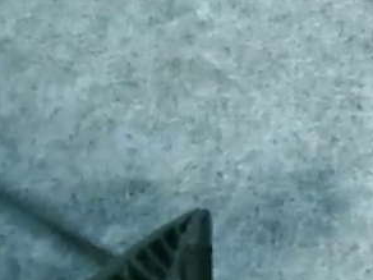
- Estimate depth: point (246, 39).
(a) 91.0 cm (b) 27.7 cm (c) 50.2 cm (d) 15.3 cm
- (d)
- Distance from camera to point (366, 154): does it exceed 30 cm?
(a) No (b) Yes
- (a)
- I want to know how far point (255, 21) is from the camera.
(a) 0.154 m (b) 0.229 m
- (a)
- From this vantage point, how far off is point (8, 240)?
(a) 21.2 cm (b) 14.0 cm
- (b)
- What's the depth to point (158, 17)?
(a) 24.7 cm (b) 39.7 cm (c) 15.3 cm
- (c)
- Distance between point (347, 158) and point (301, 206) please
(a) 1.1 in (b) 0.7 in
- (b)
